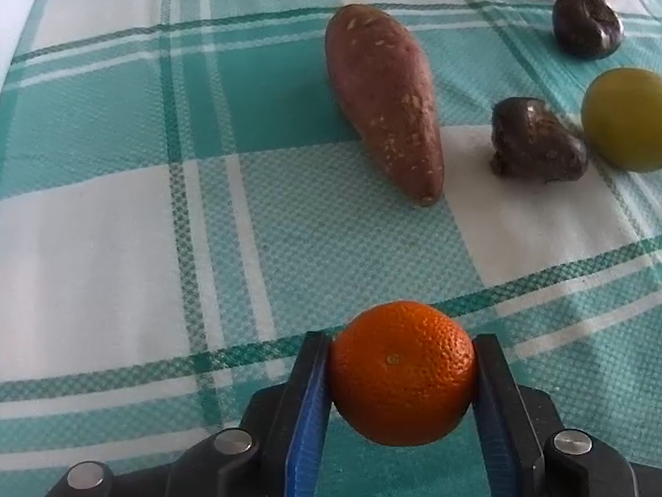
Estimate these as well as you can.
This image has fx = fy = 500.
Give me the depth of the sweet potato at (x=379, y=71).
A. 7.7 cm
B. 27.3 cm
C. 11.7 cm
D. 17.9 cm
D
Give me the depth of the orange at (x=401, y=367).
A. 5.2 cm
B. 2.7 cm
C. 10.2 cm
C
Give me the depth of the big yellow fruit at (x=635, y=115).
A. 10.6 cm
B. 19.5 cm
B
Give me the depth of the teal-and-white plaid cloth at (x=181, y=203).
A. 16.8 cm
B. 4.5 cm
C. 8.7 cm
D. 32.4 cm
A
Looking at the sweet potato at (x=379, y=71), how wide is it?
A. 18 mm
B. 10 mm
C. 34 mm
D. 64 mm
C
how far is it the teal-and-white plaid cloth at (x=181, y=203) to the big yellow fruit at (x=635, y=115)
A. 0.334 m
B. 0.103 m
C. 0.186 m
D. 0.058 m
C
